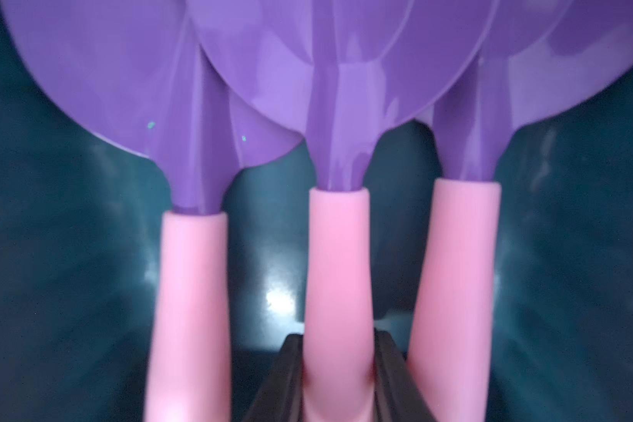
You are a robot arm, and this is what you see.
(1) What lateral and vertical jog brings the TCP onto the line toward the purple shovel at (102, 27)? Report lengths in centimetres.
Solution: left 5.3, up 9.5
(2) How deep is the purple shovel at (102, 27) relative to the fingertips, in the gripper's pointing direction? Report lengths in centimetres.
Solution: 0.8
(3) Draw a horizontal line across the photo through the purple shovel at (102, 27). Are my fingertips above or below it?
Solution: below
